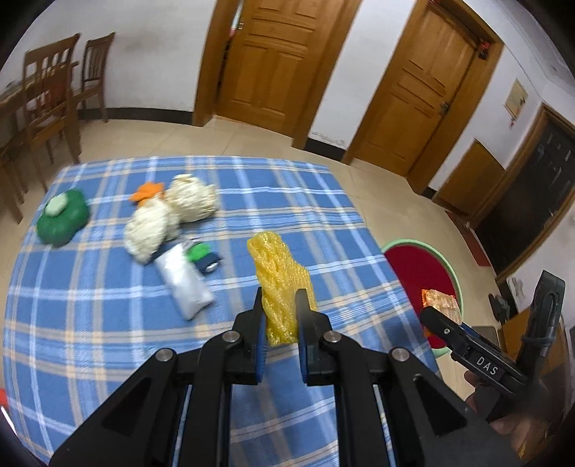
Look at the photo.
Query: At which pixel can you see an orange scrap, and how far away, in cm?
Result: (146, 190), 25.4 cm
